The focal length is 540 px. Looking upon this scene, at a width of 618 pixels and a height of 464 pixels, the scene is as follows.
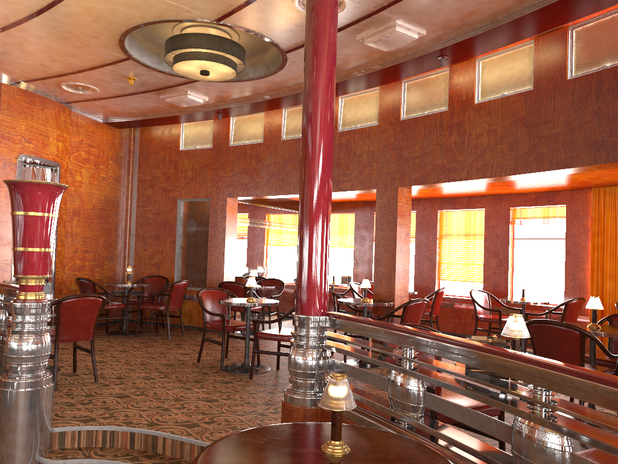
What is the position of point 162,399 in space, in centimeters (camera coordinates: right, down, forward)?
(-120, 131, 436)

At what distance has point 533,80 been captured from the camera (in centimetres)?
500

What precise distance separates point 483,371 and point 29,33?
16.4 ft

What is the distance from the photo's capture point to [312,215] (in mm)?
3270

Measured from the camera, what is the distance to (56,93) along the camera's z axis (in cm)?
699

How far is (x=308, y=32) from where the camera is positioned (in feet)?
11.0

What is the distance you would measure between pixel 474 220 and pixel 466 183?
294 centimetres

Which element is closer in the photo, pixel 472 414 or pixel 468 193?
pixel 472 414

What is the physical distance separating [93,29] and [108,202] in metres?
4.03

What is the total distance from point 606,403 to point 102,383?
4.30 m

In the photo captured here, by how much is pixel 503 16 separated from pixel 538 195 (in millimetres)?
4073

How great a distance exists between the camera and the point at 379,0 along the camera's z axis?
4152 mm

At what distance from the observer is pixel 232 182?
8121 millimetres

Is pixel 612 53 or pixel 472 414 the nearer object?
pixel 472 414

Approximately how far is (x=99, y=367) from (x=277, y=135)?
12.9 feet

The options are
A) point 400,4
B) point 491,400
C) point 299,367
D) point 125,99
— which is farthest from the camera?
point 125,99

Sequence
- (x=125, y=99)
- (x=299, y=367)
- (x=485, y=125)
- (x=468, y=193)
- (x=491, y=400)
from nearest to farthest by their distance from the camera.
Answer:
(x=491, y=400) < (x=299, y=367) < (x=485, y=125) < (x=125, y=99) < (x=468, y=193)

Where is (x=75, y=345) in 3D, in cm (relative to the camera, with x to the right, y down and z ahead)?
(-225, 102, 514)

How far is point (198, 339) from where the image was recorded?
24.3 feet

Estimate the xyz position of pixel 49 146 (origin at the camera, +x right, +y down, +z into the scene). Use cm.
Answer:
(-343, -123, 708)

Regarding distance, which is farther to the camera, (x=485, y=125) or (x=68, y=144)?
(x=68, y=144)

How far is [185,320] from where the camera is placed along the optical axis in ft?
27.7

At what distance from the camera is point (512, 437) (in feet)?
6.53
